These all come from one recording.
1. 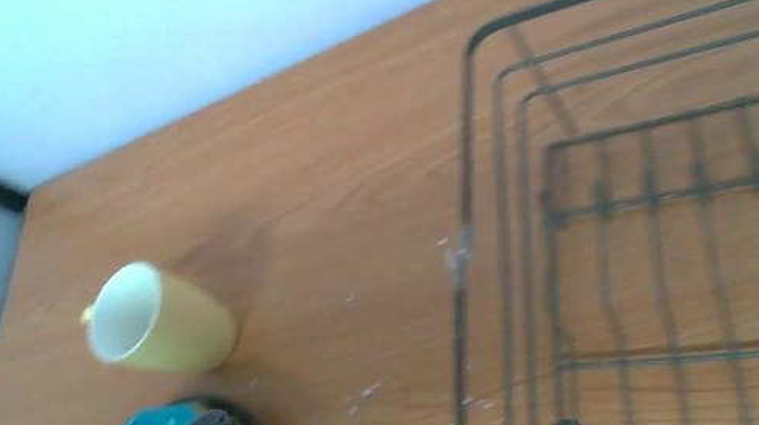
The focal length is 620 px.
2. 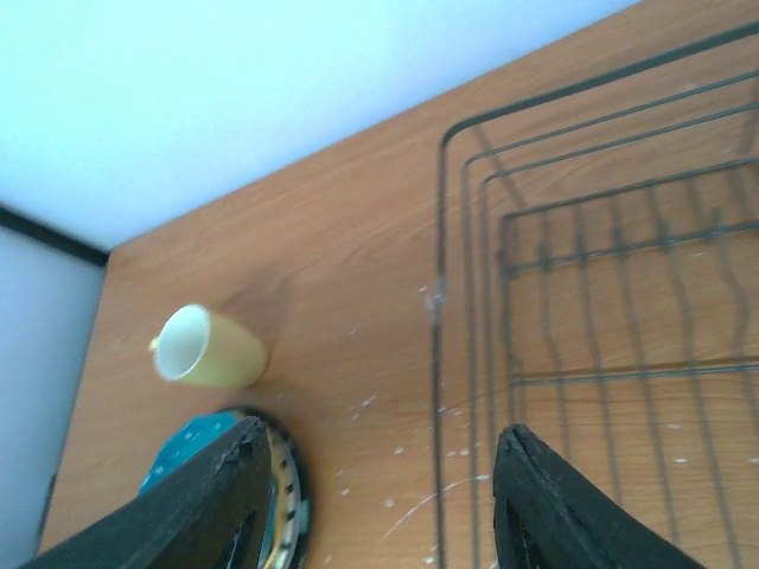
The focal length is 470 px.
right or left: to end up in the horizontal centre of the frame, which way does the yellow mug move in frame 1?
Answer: right
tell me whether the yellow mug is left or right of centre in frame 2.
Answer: left
